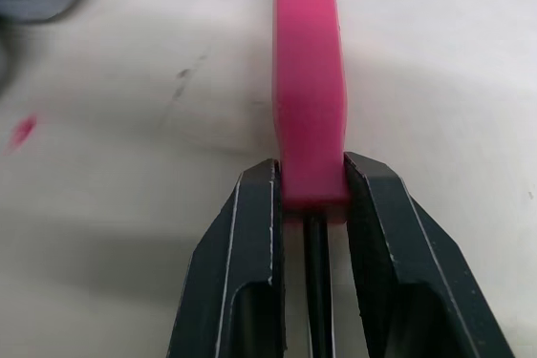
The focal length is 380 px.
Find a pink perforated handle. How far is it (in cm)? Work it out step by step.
Position in the image: (309, 96)
Edges: (273, 84), (344, 82)
Size in pixels = sqrt((344 - 273)**2 + (84 - 82)**2) = 71 px
True size ~ 1.9 cm
Distance = focal length * true size / size in pixels = 380 * 1.9 / 71 = 10.2 cm
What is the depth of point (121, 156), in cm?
11.0
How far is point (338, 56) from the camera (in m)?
0.11
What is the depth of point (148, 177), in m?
0.11
